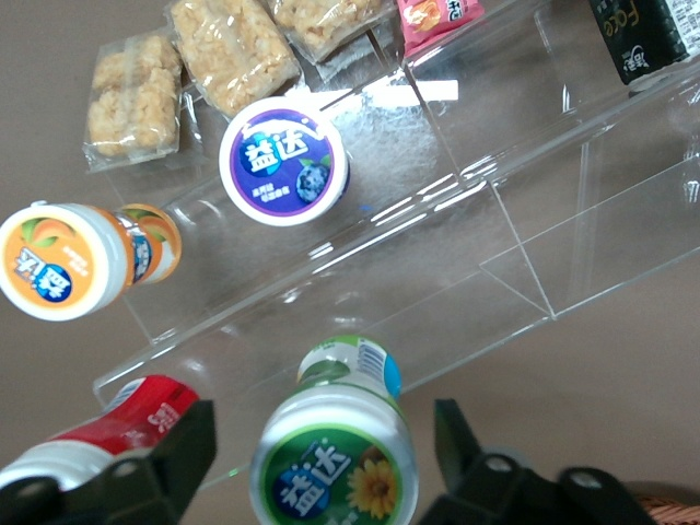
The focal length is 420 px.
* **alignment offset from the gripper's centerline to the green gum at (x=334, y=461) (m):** right by 0.003, down by 0.005
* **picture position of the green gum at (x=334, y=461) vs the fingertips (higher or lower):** lower
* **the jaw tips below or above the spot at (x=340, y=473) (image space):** above
